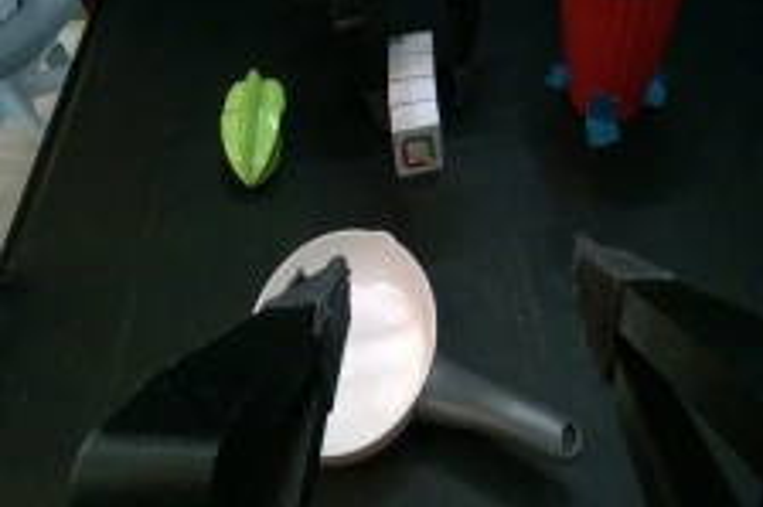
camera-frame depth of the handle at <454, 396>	28 cm
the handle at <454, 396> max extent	8 cm
